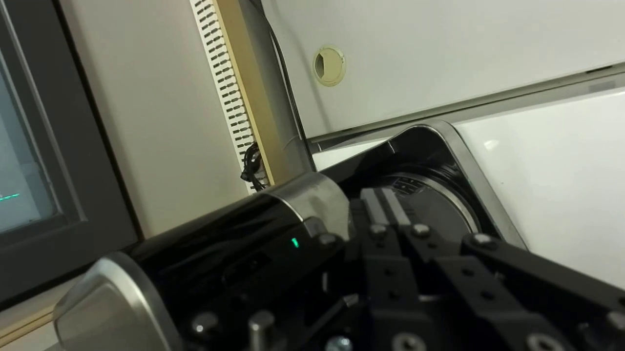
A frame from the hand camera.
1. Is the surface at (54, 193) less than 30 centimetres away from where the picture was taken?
nope
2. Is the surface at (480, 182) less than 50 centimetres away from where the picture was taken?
yep
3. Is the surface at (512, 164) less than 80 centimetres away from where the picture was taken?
yep
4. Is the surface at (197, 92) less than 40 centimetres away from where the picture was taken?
nope
